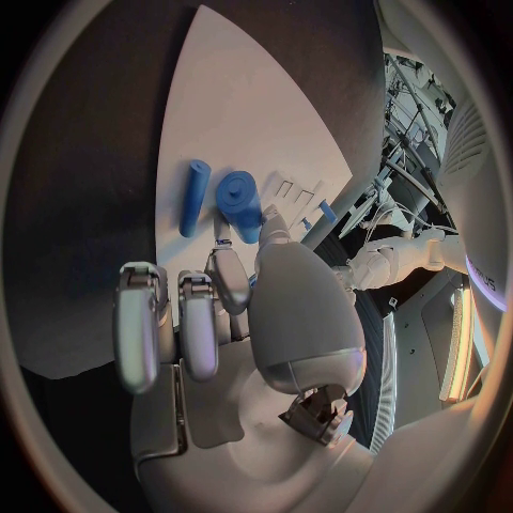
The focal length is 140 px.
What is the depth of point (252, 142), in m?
0.10
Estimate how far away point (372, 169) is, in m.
0.38
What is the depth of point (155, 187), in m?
0.08
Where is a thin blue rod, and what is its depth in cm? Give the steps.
Location: (193, 197)
Endpoints: (186, 237), (201, 161)
Size in pixels = sqrt((201 - 186)^2 + (237 - 161)^2) = 77 px
Actual size: about 4.9 cm
Depth = focal length * actual size / size in pixels = 140 * 4.9 / 77 = 8.9 cm
